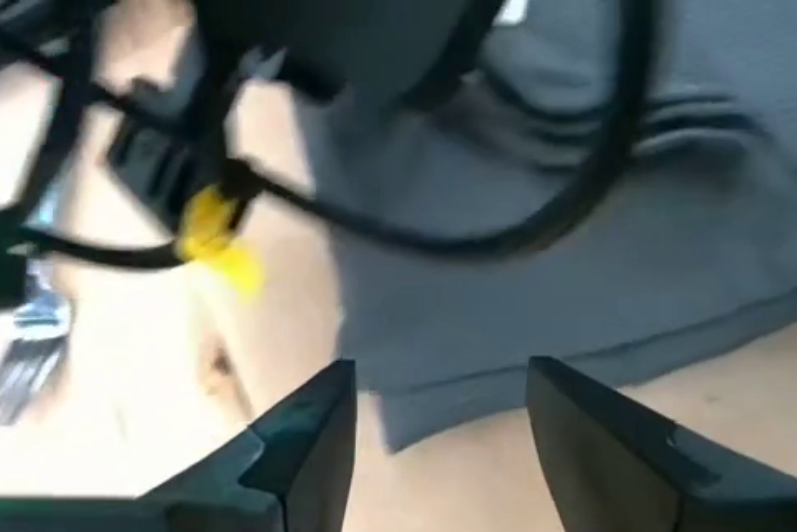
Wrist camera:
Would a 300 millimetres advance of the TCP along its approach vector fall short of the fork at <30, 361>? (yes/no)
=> no
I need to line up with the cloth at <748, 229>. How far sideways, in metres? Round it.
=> right: 0.12 metres
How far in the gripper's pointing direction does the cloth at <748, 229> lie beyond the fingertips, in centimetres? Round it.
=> 9 centimetres
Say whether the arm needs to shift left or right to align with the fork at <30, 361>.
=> left
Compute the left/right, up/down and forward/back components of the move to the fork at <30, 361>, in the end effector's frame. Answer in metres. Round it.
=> left: 0.17 metres, down: 0.05 metres, forward: 0.11 metres
